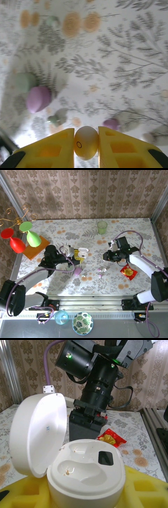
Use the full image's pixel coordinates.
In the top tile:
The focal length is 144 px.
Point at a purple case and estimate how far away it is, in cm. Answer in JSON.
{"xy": [38, 99], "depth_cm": 26.3}
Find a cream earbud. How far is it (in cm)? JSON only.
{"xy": [85, 141], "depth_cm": 8.1}
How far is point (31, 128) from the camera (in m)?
0.332
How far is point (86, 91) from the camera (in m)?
0.227
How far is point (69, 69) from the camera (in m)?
0.246
